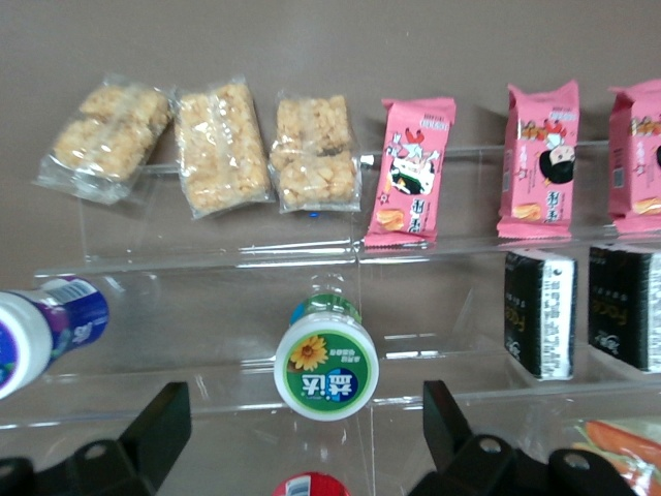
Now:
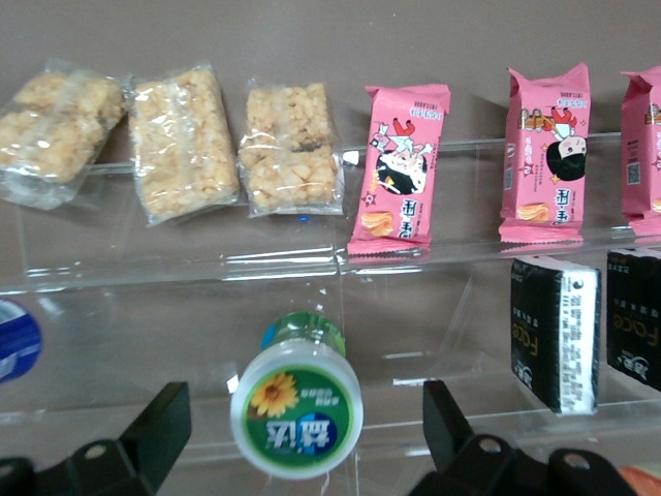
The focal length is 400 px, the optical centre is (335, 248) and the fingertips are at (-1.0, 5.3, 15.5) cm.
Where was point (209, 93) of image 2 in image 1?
[244, 104]
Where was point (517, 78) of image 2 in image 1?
[515, 93]
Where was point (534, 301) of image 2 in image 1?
[522, 286]
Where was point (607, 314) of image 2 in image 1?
[588, 301]
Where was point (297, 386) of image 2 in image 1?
[327, 347]
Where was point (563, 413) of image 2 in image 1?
[543, 379]
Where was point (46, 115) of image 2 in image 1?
[107, 123]
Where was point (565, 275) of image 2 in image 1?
[547, 264]
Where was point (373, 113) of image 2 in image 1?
[388, 123]
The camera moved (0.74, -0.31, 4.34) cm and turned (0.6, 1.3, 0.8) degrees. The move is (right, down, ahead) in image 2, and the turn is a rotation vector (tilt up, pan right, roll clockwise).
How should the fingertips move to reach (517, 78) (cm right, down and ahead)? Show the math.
Same point in image 1: (515, 93)
Lens distortion: small
With the camera's turn undone = (515, 93) rotated by (-0.6, -1.3, -0.8) degrees = (501, 97)
Parallax in y = 97 − 78 = 19 px
Pixels from centre = 97 − 248 = -151 px
Depth = (focal length × move down − pixels from centre × move ahead) / parallax = (400 × (-0.31) − (-151) × 4.34) / 19 = (-124 − (-655.34)) / 19 = 531.34 / 19 = 28.0 cm
Right of the camera ≈ 12.9 cm
Down from the camera ≈ -12.1 cm
Offset = (right, down, depth) − fingertips = (12.9, -12.1, 28.0) − (-1.0, 5.3, 15.5) = (13.9, -17.4, 12.5) cm
If I closed now, would that point be between the fingertips? no
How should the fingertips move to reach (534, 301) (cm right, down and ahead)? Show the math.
Same point in image 1: (522, 286)
Lens distortion: small
With the camera's turn undone = (522, 286) rotated by (-0.6, -1.3, -0.8) degrees = (512, 287)
Parallax in x = 512 − 534 = -22 px
Pixels from centre = 512 − 335 = 177 px
Depth = (focal length × move right − pixels from centre × move ahead) / parallax = (400 × 0.74 − 177 × 4.34) / (-22) = (296 − 768.18) / (-22) = -472.18 / (-22) = 21.5 cm
Right of the camera = (x − centre x) × depth / focal length = (534 − 335) × 21.5 / 400 = 10.7 cm
Down from the camera = (y − centre y) × depth / focal length = (301 − 248) × 21.5 / 400 = 2.8 cm
Offset = (right, down, depth) − fingertips = (10.7, 2.8, 21.5) − (-1.0, 5.3, 15.5) = (11.7, -2.5, 6.0) cm
If I closed now, would that point be between the fingertips? no
